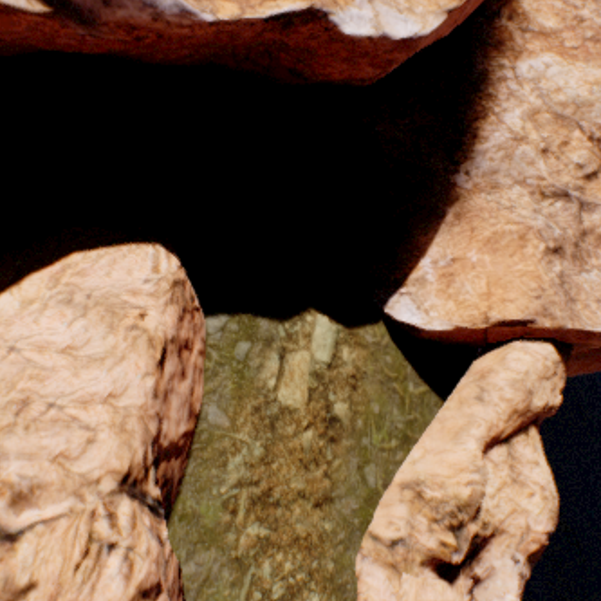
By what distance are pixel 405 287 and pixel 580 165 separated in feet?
46.5

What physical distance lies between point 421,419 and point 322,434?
6.56 m

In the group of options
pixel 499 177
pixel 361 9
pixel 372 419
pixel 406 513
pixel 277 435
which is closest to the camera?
pixel 361 9

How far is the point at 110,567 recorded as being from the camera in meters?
13.5

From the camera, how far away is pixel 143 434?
15.6 meters

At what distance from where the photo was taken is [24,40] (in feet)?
49.4

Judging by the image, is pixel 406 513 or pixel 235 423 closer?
pixel 235 423

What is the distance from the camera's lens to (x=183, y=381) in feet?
59.9

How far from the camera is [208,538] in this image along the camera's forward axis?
18.6 m

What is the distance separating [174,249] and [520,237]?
1789 centimetres

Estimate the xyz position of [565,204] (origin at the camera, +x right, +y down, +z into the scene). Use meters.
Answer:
(14.49, -5.23, 30.99)

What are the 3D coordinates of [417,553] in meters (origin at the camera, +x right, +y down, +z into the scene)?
(4.58, 9.75, 22.72)

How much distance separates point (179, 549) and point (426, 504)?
10.3 m

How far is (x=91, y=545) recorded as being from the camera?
1352 cm

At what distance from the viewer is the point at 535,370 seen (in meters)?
26.8

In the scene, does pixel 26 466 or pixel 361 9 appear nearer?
pixel 26 466

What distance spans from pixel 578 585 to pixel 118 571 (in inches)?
1050

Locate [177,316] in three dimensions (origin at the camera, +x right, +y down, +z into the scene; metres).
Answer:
(-3.79, 0.48, 18.08)

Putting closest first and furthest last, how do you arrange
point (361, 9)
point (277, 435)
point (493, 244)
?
point (361, 9)
point (277, 435)
point (493, 244)

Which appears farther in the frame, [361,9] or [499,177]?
[499,177]

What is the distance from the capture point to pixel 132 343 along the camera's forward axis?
16147 mm

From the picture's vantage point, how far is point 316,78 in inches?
912

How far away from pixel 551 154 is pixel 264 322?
21121 millimetres
